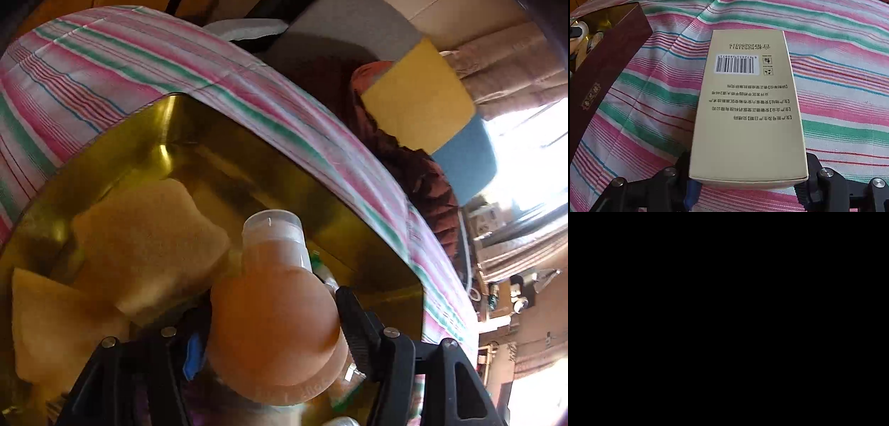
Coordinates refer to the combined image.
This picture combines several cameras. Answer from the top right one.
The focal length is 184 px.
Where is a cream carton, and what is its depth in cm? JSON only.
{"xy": [749, 107], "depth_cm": 8.2}
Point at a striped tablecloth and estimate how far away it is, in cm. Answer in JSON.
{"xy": [882, 95], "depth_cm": 15.6}
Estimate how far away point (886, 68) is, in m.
0.177
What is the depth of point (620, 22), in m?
0.172
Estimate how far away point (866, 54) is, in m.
0.191
